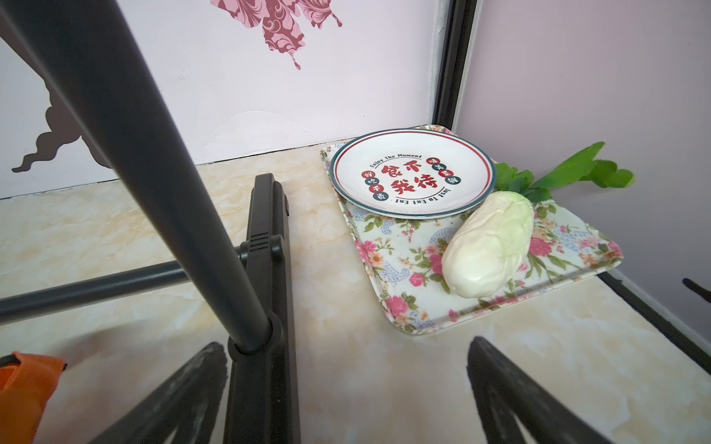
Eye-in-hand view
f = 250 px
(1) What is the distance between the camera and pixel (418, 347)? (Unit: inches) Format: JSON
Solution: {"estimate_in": 7.7}
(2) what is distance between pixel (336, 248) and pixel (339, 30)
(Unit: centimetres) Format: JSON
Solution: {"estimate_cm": 35.3}
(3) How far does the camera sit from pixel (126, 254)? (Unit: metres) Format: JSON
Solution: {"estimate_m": 0.287}
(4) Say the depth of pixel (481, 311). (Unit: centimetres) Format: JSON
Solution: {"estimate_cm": 19.9}
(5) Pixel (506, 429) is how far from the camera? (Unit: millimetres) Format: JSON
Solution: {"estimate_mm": 78}
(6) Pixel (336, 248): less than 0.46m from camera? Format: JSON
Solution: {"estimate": true}
